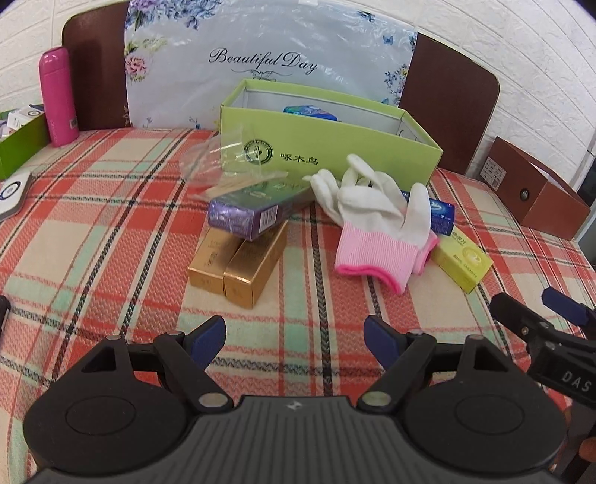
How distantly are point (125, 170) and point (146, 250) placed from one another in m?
0.159

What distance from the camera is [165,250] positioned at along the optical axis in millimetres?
237

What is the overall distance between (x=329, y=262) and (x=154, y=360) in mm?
195

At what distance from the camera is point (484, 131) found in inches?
17.11

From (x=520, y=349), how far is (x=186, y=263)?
36.6 centimetres

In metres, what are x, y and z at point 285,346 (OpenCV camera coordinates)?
(-0.006, 0.069, 0.194)

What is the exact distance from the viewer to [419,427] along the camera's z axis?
47mm

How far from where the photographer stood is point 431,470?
0.114ft

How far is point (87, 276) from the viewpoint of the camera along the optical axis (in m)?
0.198

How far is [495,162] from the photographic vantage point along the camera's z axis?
46.1 centimetres

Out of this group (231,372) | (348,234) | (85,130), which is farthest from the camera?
(85,130)

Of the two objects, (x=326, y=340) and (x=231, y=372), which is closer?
(x=231, y=372)

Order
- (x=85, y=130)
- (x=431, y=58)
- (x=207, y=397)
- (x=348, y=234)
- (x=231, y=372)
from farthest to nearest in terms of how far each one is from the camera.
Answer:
1. (x=85, y=130)
2. (x=431, y=58)
3. (x=348, y=234)
4. (x=231, y=372)
5. (x=207, y=397)

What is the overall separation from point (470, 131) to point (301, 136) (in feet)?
1.280

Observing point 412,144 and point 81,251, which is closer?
point 81,251

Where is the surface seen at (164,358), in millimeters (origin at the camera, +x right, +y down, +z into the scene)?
(-42, 34, 78)

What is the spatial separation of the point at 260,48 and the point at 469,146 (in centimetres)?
44.4

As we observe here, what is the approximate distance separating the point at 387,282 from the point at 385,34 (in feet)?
1.295

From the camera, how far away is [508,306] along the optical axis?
14.0cm

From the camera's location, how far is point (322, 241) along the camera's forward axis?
0.277 metres

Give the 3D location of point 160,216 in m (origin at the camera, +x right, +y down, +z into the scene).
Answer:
(-0.139, -0.037, 0.264)

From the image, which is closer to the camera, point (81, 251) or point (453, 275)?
point (81, 251)

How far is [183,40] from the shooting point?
31.9cm
